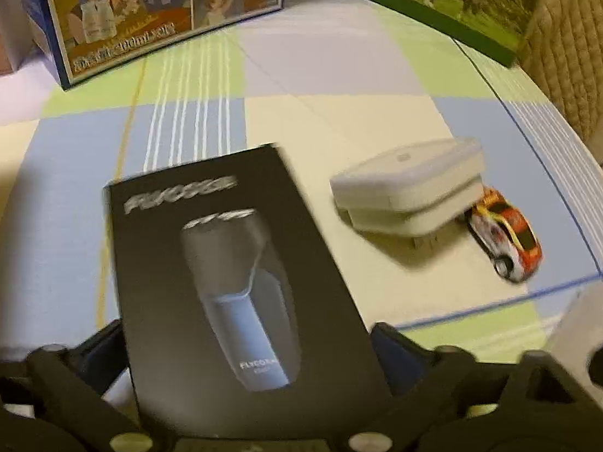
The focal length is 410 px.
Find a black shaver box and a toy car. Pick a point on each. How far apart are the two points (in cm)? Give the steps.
Black shaver box: pixel (249, 339), depth ≈ 12.3 cm
Toy car: pixel (503, 233), depth ≈ 18.8 cm
Offset in the image plane ≈ 13.9 cm
Depth offset = 18.8 - 12.3 = 6.5 cm
Distance = √(offset in the image plane² + depth offset²) = √(13.9² + 6.5²) = 15.3 cm
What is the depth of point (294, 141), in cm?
24.6
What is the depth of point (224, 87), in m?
0.28
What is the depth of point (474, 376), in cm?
7.9
